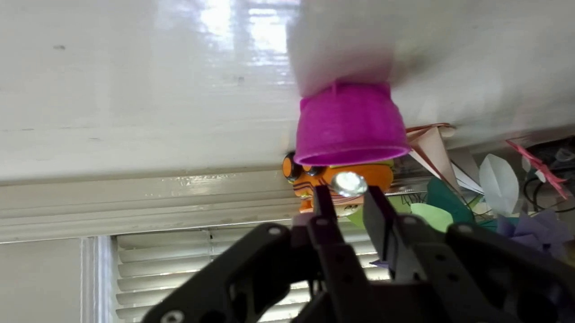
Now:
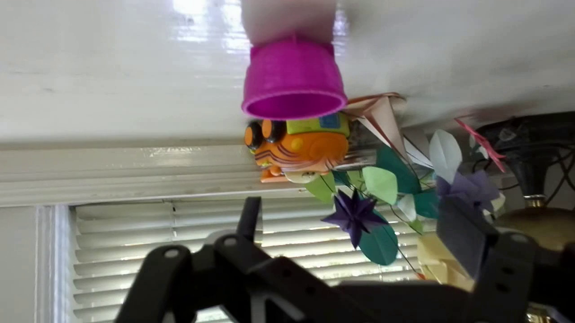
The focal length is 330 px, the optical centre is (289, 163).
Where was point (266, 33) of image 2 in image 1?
[318, 84]
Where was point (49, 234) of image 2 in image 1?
[93, 264]
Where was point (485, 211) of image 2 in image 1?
[555, 253]
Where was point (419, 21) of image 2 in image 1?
[487, 63]
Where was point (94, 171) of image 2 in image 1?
[134, 202]
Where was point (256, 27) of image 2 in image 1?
[309, 80]
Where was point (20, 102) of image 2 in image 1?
[67, 149]
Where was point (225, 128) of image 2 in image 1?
[262, 158]
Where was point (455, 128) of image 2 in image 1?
[504, 147]
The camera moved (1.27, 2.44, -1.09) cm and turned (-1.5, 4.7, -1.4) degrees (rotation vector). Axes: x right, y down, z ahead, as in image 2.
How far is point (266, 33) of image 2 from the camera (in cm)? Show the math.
Same point in image 1: (318, 84)
Lens distortion: small
With the camera's turn undone = (318, 84) rotated by (1.5, -4.7, 1.4) degrees = (293, 76)
Parallax in y = 76 - 33 = 43 px
Pixels from centre = 76 - 163 = -87 px
Depth = (focal length × move down - pixels from centre × move ahead) / parallax = (330 × 2.44 - (-87) × (-1.09)) / 43 = (805.2 - 94.83) / 43 = 710.37 / 43 = 16.5 cm
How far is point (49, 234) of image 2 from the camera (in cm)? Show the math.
Same point in image 1: (93, 264)
Lens distortion: small
With the camera's turn undone = (93, 264) rotated by (1.5, -4.7, 1.4) degrees = (54, 255)
Parallax in y = 255 - 234 = 21 px
Pixels from centre = 255 - 163 = 92 px
Depth = (focal length × move down - pixels from centre × move ahead) / parallax = (330 × 2.44 - 92 × (-1.09)) / 21 = (805.2 - (-100.28)) / 21 = 905.48 / 21 = 43.1 cm
